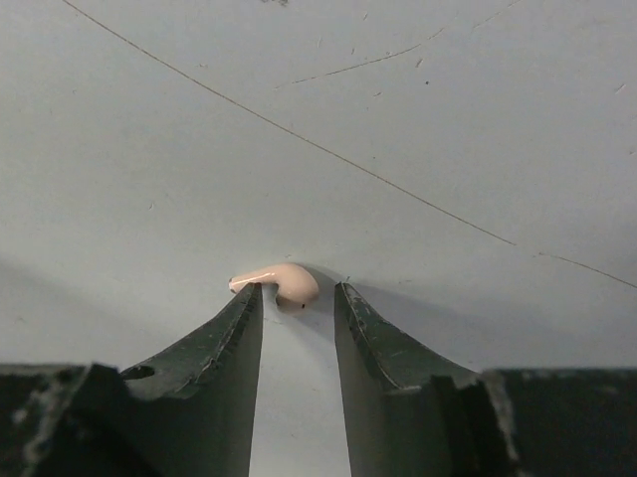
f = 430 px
**which one closer to camera, pixel (574, 25) or pixel (454, 229)?**
pixel (574, 25)

**Work out how far pixel (477, 144) is from the camera's viewpoint. Measure in cm.**
13 centimeters

**Of pixel (109, 373) and pixel (52, 104), is the latter farther from the camera? Answer yes or no.**
yes

**Work out how far pixel (138, 290) is from the camera's viewpoint. Measure in cm.**
16 centimeters

**Calculate the distance from pixel (477, 144) to pixel (138, 290). Measure in cm.**
13 centimeters

